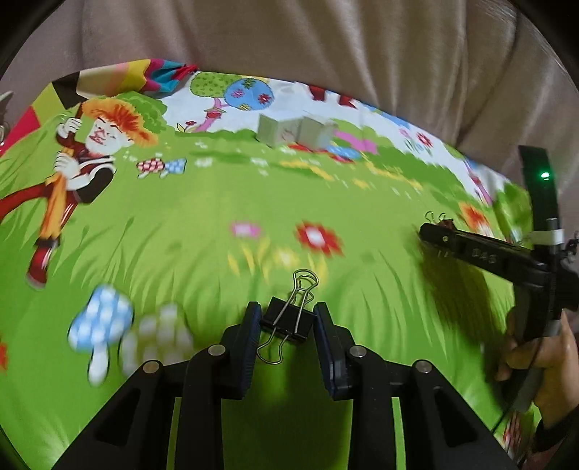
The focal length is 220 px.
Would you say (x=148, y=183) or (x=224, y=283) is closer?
(x=224, y=283)

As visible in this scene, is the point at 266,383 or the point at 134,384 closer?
the point at 134,384

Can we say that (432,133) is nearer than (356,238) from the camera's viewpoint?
No

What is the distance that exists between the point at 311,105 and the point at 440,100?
298mm

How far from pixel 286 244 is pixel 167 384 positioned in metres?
0.126

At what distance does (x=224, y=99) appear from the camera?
354mm

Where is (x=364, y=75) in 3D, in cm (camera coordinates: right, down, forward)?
(15.8, -34.7, 32.2)

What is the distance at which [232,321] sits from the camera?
0.123m

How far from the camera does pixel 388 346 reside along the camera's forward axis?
12.7cm

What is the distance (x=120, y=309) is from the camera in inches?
4.32

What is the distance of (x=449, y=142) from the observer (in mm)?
401

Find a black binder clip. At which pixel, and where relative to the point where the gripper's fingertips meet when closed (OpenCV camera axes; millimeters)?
[288, 320], offset (2, 5, -11)

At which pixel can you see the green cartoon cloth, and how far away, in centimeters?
(181, 231), 15.8 centimeters

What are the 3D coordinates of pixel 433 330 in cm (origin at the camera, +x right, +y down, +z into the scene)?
(11.5, 6.3, 13.8)

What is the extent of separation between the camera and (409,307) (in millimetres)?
149

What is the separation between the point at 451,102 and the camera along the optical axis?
309mm

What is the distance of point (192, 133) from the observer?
0.279 meters

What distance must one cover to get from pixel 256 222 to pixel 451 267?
0.667 ft

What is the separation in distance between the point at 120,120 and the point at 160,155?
9.3cm
